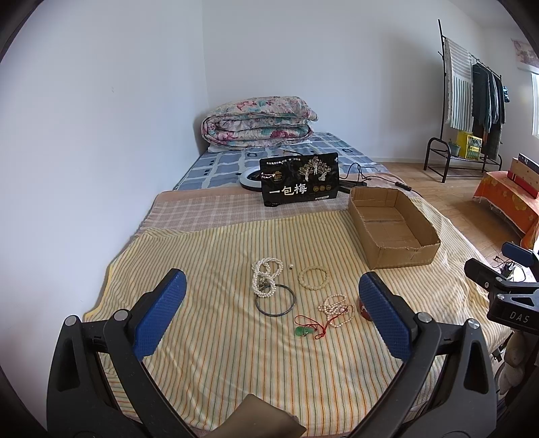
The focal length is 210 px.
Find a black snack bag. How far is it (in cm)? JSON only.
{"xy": [296, 178], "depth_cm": 58.8}
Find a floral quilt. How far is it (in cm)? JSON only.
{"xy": [257, 122], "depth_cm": 121.1}
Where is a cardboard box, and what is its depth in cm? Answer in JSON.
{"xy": [395, 233], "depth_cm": 45.0}
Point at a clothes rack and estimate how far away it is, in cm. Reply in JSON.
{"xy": [444, 152], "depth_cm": 149.9}
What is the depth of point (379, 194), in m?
0.544
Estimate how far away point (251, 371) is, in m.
0.231
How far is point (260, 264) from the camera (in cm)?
41.4
